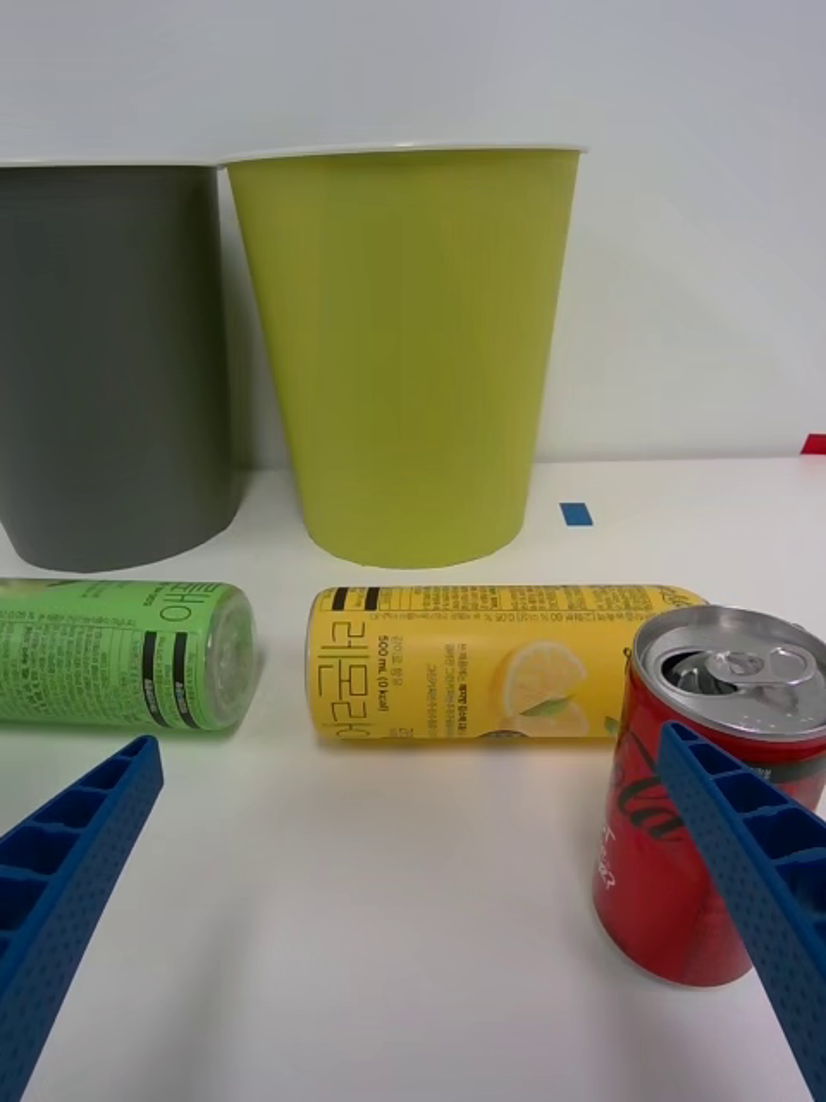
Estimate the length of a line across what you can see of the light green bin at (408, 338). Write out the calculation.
Physical span ~ 22.8 cm
Opposite edges: (404, 148), (410, 567)
Span in the image = sqrt((410 - 404)**2 + (567 - 148)**2) = 419 px
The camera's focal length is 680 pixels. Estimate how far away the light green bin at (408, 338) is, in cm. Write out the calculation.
Distance = focal length * physical span / span in the image = 680 * 22.8 / 419 = 37.0 cm
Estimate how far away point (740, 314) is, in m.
0.52
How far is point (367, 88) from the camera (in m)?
0.45
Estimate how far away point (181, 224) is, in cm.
36.7
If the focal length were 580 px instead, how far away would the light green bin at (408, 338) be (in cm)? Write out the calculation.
Distance = focal length * physical span / span in the image = 580 * 22.8 / 419 = 31.6 cm
